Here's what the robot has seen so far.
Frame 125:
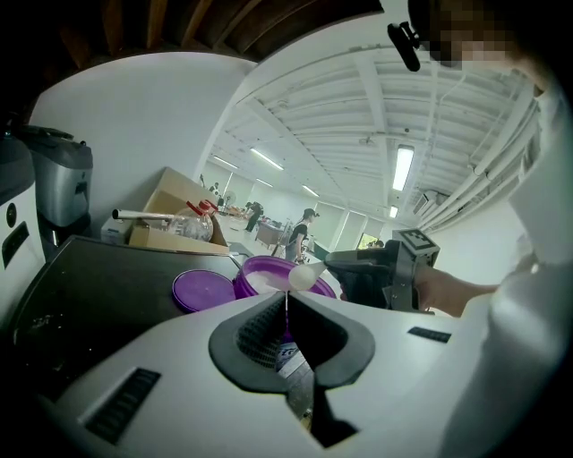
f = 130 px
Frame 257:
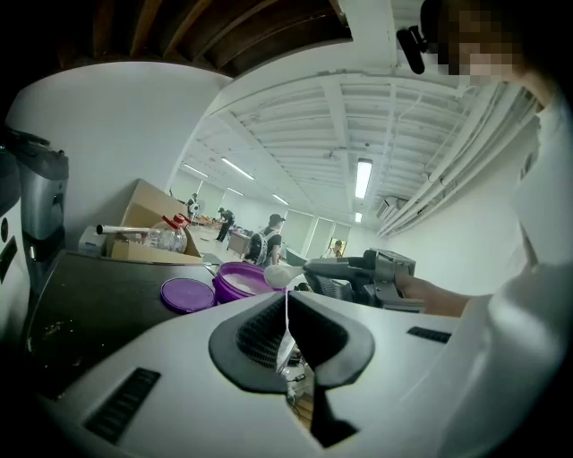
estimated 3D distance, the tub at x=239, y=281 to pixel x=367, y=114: 1.879 meters.
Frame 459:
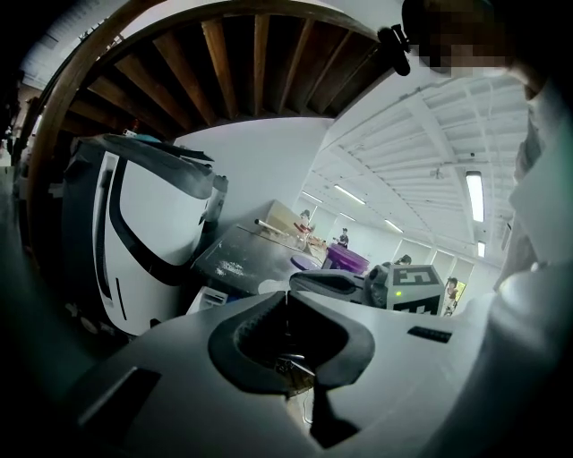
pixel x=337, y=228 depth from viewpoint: 6.627 meters.
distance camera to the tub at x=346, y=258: 0.418 meters.
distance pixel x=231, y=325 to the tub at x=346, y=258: 0.432 meters.
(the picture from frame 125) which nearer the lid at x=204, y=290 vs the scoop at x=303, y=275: The scoop.
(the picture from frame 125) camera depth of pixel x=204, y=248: 0.629 meters.
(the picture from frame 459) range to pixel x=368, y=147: 1.847 meters.
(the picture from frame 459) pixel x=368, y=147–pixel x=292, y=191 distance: 1.551 meters.
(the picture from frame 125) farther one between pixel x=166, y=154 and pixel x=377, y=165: Pixel x=377, y=165.
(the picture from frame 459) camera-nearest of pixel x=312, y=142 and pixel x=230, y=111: Pixel x=230, y=111.
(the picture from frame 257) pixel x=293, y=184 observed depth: 3.960 meters.
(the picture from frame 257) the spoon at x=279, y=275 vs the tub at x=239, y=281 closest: The spoon.
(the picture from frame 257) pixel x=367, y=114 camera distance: 1.093 meters.
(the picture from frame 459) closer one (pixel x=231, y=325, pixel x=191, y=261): Pixel x=231, y=325.
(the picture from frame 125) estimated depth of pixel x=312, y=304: 0.083 meters.
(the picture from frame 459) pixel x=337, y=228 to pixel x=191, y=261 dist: 6.799 meters.
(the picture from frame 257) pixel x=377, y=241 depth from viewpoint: 3.990 meters.
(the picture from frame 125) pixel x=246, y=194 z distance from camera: 4.763 meters.
